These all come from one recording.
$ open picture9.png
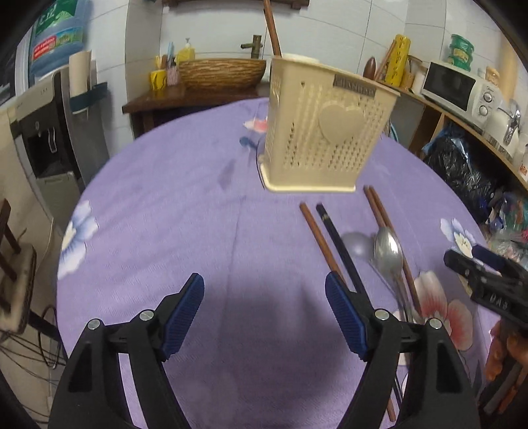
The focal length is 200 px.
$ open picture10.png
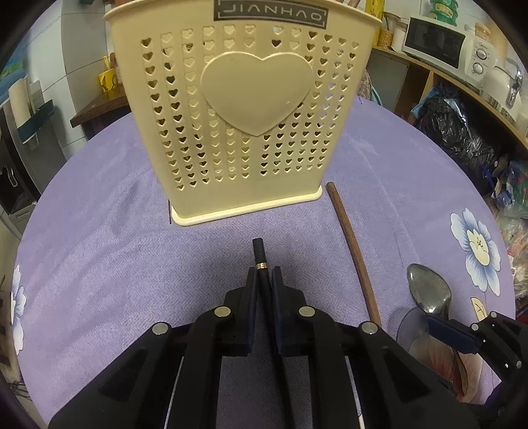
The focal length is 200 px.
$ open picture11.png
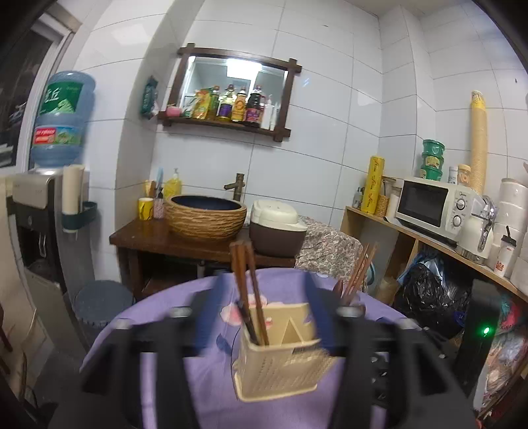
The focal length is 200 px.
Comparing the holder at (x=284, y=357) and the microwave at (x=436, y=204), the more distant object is the microwave.
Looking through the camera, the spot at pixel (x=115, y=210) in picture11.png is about 703 millimeters away.
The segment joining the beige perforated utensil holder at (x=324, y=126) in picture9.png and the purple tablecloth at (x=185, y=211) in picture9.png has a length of 171 millimeters.
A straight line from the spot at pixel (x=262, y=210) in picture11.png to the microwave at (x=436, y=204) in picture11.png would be 812 millimeters long.
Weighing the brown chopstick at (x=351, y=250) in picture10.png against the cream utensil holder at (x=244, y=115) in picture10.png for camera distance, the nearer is the cream utensil holder.
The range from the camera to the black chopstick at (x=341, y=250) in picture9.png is 190 millimeters.
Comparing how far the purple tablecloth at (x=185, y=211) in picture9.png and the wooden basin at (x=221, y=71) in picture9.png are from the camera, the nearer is the purple tablecloth.
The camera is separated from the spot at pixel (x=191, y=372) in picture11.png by 245 millimeters.
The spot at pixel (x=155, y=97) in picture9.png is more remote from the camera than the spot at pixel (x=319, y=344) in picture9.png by 491 millimeters.
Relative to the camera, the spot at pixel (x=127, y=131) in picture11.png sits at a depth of 658 millimeters.
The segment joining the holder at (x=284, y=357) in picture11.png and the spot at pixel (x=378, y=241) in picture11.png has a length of 1254 millimeters.
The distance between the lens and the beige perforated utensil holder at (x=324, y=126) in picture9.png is 187 millimeters.
